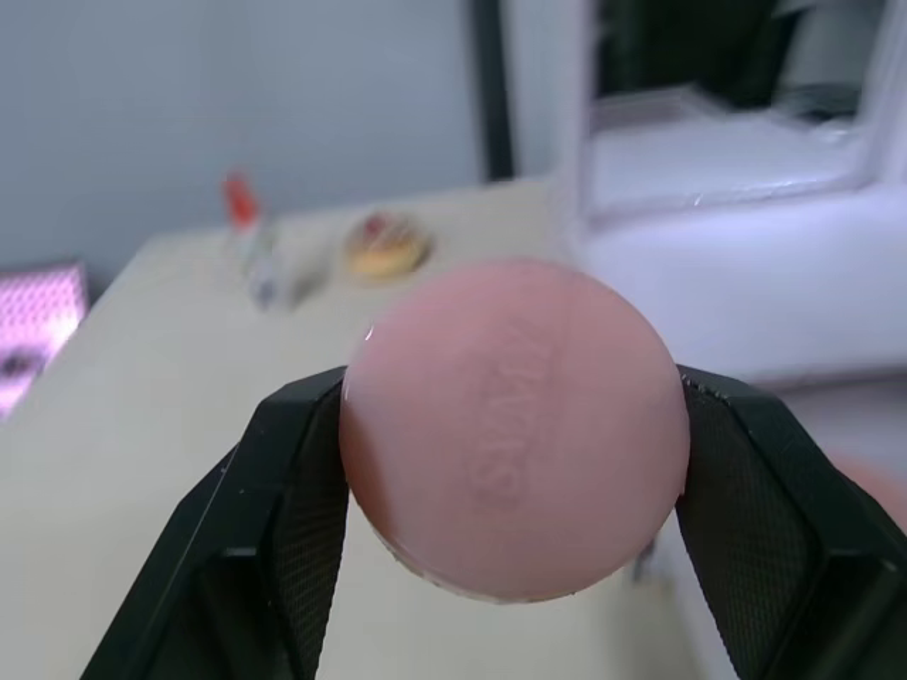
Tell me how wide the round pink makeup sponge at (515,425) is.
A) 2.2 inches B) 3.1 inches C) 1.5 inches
A
